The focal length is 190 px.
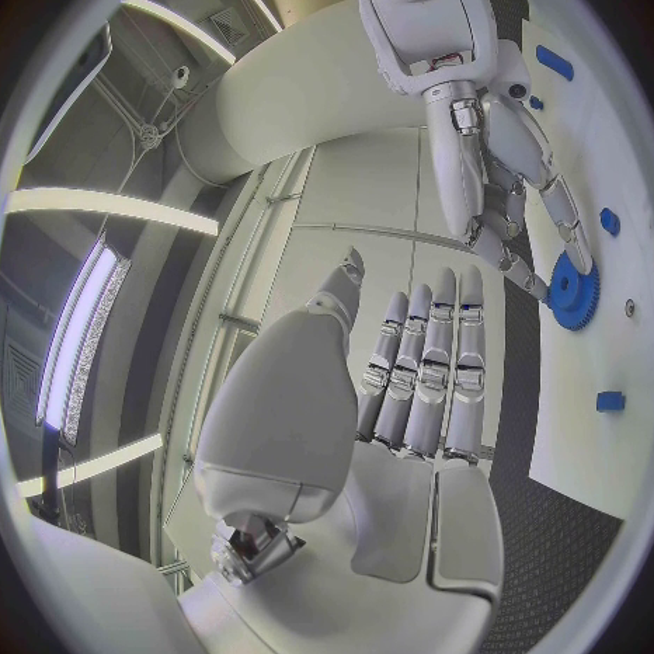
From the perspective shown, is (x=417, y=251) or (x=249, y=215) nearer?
(x=417, y=251)

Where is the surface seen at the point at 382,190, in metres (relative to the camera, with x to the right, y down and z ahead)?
(0.355, -0.716, 1.086)

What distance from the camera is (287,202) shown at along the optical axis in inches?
78.27

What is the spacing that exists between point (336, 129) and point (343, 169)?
0.26 metres

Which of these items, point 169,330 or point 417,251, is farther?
point 169,330

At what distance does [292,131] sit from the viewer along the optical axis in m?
1.14

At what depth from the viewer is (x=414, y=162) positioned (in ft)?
3.40

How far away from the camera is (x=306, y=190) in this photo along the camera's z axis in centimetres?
134.5

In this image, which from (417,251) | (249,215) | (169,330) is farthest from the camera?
(249,215)

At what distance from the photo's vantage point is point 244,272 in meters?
1.96

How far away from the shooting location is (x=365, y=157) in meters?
1.20

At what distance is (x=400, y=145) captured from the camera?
1.11m

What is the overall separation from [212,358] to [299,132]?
72.10 inches

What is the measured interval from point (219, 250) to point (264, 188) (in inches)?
35.34

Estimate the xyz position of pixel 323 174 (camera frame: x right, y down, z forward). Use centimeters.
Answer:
(-3.4, -96.1, 132.1)

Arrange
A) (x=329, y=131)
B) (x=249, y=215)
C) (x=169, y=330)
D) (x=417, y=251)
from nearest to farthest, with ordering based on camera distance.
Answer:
(x=417, y=251), (x=329, y=131), (x=169, y=330), (x=249, y=215)

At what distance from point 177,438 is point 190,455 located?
21.2 cm

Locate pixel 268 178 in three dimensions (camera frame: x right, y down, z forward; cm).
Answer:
(-73.7, -148.5, 205.9)

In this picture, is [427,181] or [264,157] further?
[264,157]

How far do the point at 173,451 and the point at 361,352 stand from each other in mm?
1911

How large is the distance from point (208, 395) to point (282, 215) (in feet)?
5.67

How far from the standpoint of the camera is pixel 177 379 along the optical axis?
1.39m

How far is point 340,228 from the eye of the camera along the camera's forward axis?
1149mm
